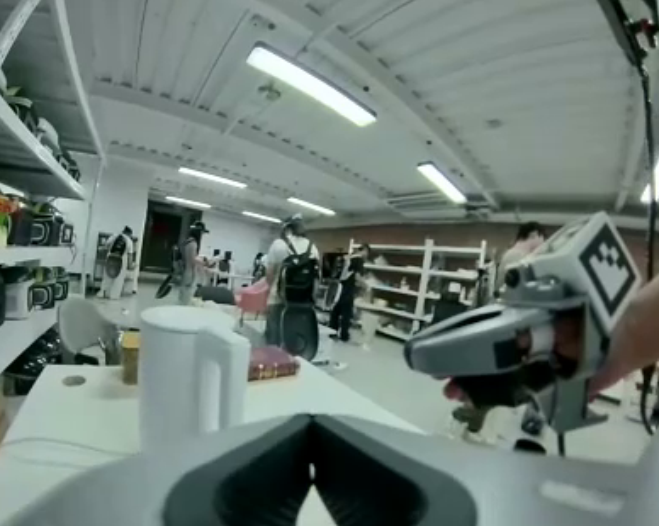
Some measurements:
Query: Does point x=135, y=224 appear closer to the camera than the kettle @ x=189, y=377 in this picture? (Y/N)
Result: N
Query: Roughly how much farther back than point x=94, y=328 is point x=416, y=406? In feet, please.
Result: 4.1 ft
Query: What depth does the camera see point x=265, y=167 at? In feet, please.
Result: 15.1 ft
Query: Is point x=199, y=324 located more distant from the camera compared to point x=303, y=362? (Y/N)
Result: N
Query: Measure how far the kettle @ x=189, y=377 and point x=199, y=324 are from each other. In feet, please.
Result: 0.2 ft
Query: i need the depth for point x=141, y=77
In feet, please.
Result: 6.8 ft
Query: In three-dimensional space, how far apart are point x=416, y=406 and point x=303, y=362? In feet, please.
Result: 6.7 ft
